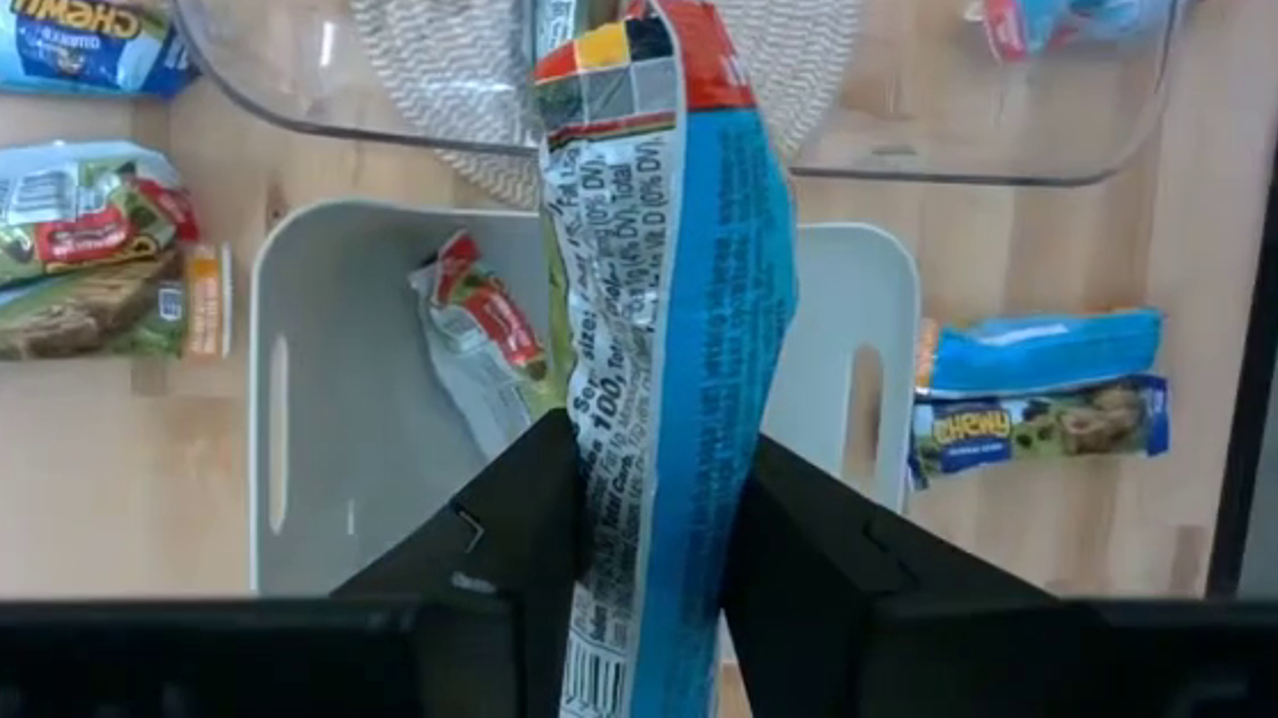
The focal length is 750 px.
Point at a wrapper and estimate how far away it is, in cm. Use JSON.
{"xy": [641, 475], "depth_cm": 7.9}
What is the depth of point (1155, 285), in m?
0.343
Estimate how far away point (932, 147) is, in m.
0.312
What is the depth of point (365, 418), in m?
0.271
